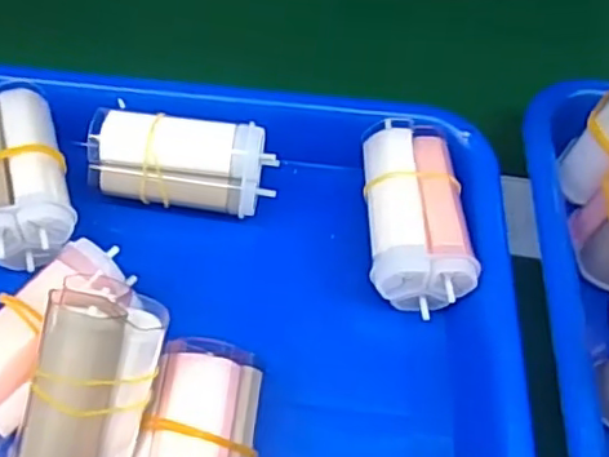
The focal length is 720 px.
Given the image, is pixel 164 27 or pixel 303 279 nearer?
pixel 303 279

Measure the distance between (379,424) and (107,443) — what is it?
0.309 feet

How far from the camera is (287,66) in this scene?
68.2cm

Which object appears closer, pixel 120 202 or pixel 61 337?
pixel 61 337

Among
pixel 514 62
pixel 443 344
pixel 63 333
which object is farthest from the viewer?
pixel 514 62

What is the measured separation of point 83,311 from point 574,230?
19.7cm

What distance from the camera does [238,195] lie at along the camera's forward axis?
0.274 metres

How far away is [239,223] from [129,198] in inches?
1.75

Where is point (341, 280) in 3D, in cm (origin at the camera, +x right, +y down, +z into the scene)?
(1.4, 2.0, 28.1)

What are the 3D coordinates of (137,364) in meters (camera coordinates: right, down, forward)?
(-0.048, 0.039, 0.209)

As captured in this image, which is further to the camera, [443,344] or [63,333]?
[443,344]

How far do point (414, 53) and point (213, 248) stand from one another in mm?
430

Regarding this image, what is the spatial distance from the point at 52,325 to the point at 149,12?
526 mm

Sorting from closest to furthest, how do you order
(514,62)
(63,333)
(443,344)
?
(63,333), (443,344), (514,62)

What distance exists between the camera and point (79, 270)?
0.773 feet

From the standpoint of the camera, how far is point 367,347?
0.266 metres

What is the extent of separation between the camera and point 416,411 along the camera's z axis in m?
0.258

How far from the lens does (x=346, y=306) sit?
27.5 centimetres

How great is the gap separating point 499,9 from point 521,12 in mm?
18

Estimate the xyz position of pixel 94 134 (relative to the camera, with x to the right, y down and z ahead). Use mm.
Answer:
(-79, -35, 268)

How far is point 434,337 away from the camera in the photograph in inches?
10.47

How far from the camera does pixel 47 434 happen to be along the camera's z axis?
209mm

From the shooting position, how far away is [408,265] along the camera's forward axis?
0.256 meters
